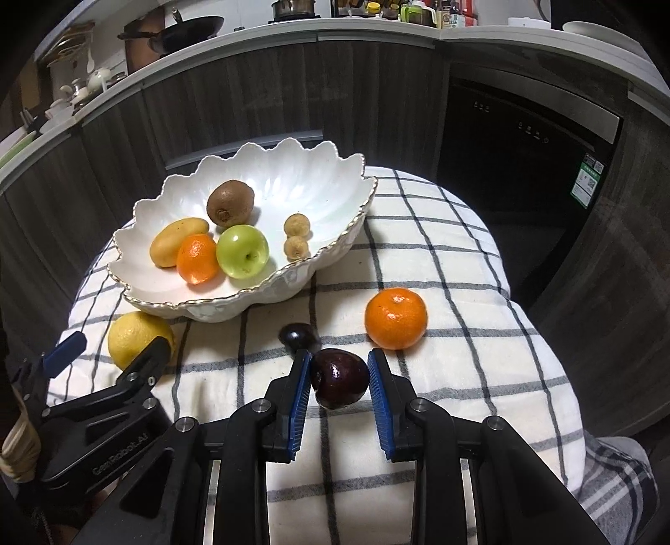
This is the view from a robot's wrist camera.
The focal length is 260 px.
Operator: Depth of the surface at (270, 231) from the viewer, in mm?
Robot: 277 millimeters.
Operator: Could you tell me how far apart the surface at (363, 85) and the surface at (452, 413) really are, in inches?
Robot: 33.0 inches.
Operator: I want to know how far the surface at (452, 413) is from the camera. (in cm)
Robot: 15.1 centimeters.
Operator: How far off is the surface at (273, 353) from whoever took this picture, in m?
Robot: 0.192 meters.
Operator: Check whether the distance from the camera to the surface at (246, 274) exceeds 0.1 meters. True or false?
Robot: True.
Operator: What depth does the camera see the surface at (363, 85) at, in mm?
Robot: 603 millimeters.
